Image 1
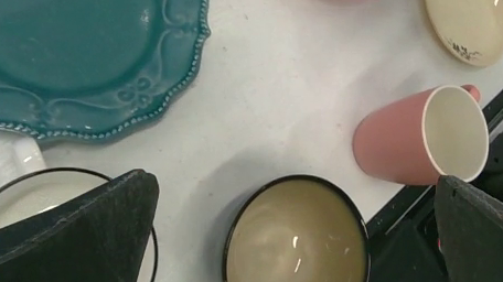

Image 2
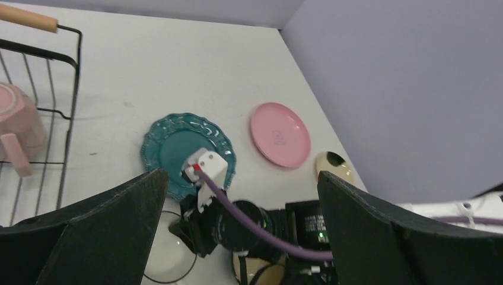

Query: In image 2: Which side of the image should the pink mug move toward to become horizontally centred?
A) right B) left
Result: A
